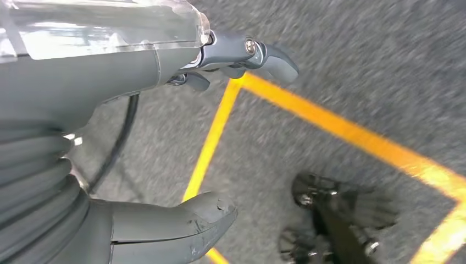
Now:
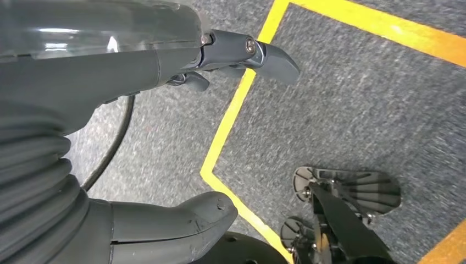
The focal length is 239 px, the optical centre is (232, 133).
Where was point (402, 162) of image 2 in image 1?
[395, 172]
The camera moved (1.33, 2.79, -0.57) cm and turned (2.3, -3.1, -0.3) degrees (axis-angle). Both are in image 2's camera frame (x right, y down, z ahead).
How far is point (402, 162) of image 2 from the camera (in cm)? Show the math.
Match in image 1: (395, 172)
Lens distortion: small
Without the rotation = (395, 172) rotated by (-2.3, 3.1, 0.3) degrees = (416, 185)
Parallax in y = 185 - 162 = 23 px
Pixels from centre = 185 - 133 = 52 px
Depth = (focal length * move down - pixels from centre * move ahead) / parallax = (239 * 2.79 - 52 * (-0.57)) / 23 = (666.81 - (-29.64)) / 23 = 696.45 / 23 = 30.3 cm
